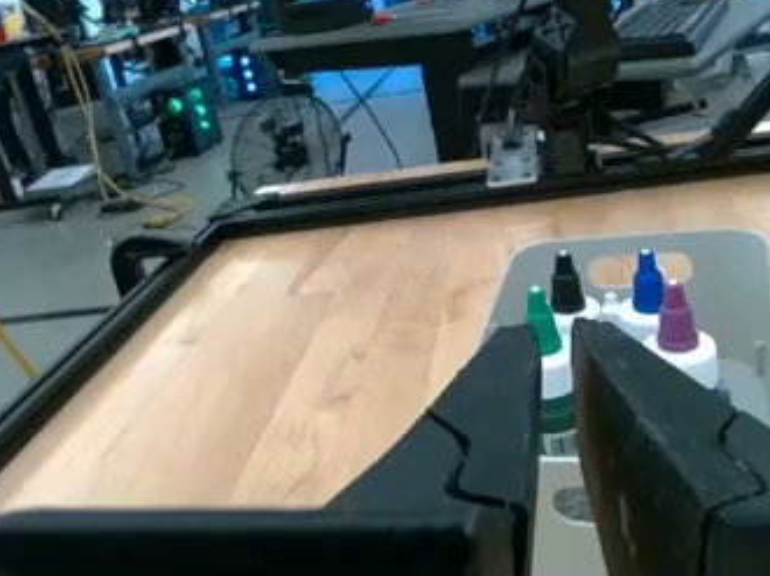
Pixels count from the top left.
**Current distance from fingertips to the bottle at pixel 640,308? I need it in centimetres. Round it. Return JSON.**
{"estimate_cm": 22}

